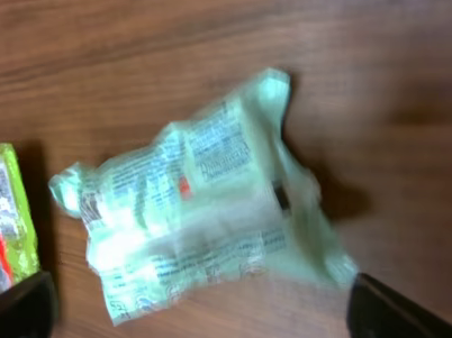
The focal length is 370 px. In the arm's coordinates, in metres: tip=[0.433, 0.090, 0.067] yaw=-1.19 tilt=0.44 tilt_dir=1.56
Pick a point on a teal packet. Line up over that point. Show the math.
Teal packet: pixel (196, 207)
Going straight down, the gripper lands at: (250, 220)
Gap right in the image ~ -0.022 m
Gap up in the image ~ 0.002 m
Image right, in the arm's axes = (cos(yaw), sin(yaw)) = (cos(-1.19), sin(-1.19)) = (0.372, -0.928)
Image up, in the arm's axes = (-sin(yaw), cos(yaw)) = (0.928, 0.372)
Move = gap right * image right + gap up * image up = -0.022 * (0.372, -0.928) + 0.002 * (0.928, 0.372) = (-0.006, 0.021) m
Goal = tip + move = (0.433, 0.090) + (-0.006, 0.021) = (0.427, 0.111) m
Length of the move = sqrt((-0.006)**2 + 0.021**2) = 0.022 m
Lined up already (within 0.02 m)? 0.022 >= 0.02, so no
